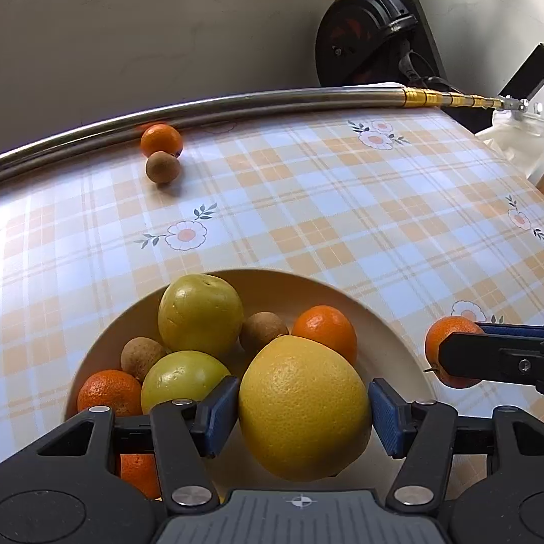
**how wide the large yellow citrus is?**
5.0 cm

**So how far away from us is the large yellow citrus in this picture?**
12.6 cm

